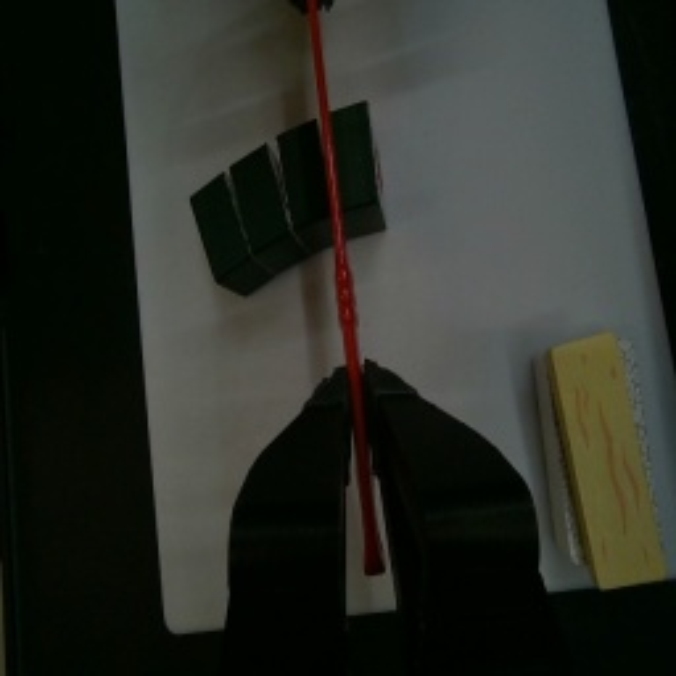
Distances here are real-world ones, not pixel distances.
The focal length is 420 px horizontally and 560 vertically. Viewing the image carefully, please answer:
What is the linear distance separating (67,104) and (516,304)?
294 mm

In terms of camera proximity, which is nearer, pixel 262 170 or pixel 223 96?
pixel 262 170

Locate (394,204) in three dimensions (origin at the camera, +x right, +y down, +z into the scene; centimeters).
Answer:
(3.0, -5.3, 21.7)

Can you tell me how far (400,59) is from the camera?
0.736ft

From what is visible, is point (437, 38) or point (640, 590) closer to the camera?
point (640, 590)

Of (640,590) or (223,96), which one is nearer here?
(640,590)

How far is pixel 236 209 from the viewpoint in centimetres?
19.5

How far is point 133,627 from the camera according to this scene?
22.6 centimetres

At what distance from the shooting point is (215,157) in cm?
24.2

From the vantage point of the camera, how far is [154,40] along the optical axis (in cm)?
26.0

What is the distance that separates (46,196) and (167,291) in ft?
0.350

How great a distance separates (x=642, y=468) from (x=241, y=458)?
180 millimetres

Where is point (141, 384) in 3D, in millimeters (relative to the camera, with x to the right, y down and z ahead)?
(-113, 19, 239)

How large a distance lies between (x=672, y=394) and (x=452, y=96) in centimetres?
14.8

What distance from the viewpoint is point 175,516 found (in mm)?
226

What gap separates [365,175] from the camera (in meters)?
0.182

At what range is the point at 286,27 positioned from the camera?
0.241 metres

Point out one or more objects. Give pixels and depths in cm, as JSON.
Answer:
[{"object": "small dark green sushi roll", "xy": [286, 196], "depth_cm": 19.0}]
